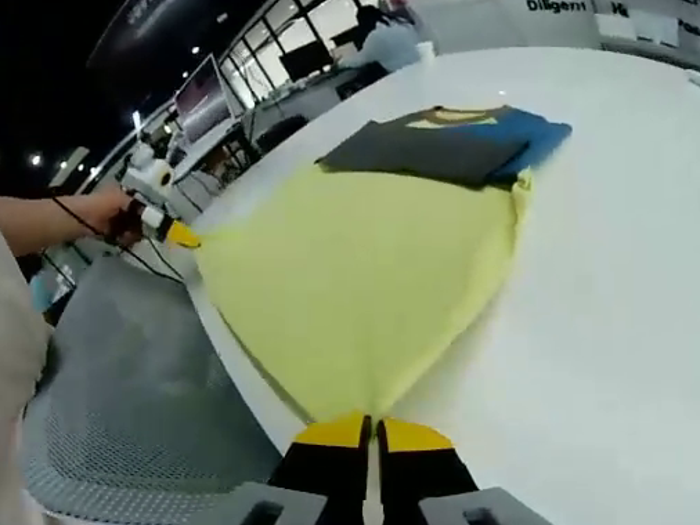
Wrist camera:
<question>Straight-line distance, the surface at column 588, row 427 to the yellow garment at column 352, row 282 in cm? Use a full sentence.</question>
<answer>The Euclidean distance from the surface at column 588, row 427 to the yellow garment at column 352, row 282 measures 19 cm.</answer>
<question>Looking at this photo, what's the depth of the yellow garment at column 352, row 282 in cm? Use a full sentence.</question>
<answer>In camera coordinates, the yellow garment at column 352, row 282 has a depth of 23 cm.</answer>
<question>Compute the depth of the surface at column 507, row 498 in camera coordinates. [cm] Use a full sentence.</question>
<answer>From where the picture was taken, the surface at column 507, row 498 is about 4 cm away.</answer>
<question>What distance is the surface at column 396, row 333 from the camera at in cm? Use a full sentence.</question>
<answer>From the viewpoint of this photo, the surface at column 396, row 333 is 18 cm away.</answer>
<question>What's the camera depth reading for the surface at column 457, row 337 in cm? Use a full sentence.</question>
<answer>Measured from the camera, the surface at column 457, row 337 is 16 cm away.</answer>
<question>Tell me how far into the scene the surface at column 197, row 58 sits, measured from the camera. [cm] Use a full sentence.</question>
<answer>From the lens, the surface at column 197, row 58 is about 437 cm away.</answer>
